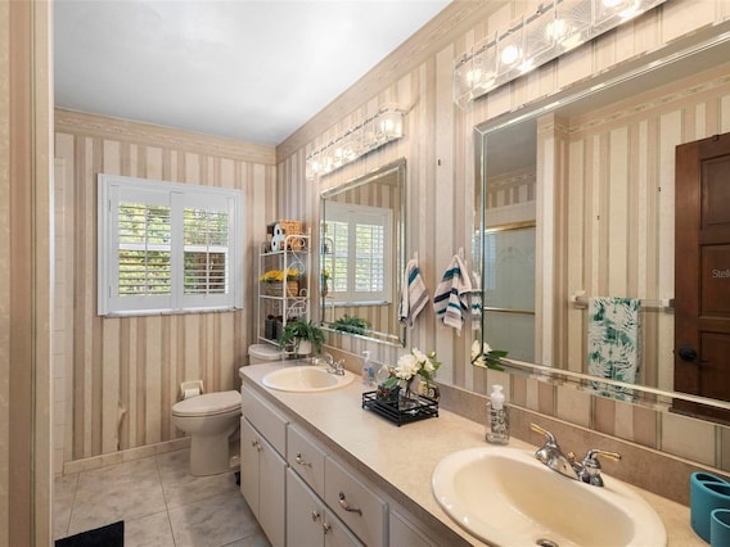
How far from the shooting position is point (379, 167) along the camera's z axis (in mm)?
2069

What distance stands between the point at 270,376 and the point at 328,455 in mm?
861

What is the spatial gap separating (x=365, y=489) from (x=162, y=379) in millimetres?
2390

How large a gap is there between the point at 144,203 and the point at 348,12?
6.90ft

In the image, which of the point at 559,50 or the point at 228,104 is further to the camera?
the point at 228,104

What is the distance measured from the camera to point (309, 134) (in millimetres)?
2787

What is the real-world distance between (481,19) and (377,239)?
1093 millimetres

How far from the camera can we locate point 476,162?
1.53 meters

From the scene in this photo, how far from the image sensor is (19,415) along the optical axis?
0.95m

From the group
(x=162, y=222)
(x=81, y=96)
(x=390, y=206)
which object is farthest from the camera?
(x=162, y=222)

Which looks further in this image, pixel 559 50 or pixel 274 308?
pixel 274 308

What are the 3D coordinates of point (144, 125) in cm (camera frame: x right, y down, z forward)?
(-172, -116, 281)

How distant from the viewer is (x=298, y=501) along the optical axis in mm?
1519

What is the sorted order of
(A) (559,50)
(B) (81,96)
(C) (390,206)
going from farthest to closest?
1. (B) (81,96)
2. (C) (390,206)
3. (A) (559,50)

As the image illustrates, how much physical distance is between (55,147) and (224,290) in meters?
1.56

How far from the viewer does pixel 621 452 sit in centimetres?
107

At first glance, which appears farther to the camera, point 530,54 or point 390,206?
point 390,206

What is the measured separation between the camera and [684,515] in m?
0.92

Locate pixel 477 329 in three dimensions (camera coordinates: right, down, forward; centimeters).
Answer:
(45, 23, 152)

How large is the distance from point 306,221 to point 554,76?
6.17 feet

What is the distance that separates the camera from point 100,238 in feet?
8.69

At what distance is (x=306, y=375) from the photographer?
2250 mm

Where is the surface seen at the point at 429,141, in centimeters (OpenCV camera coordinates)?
(30, -62, 176)
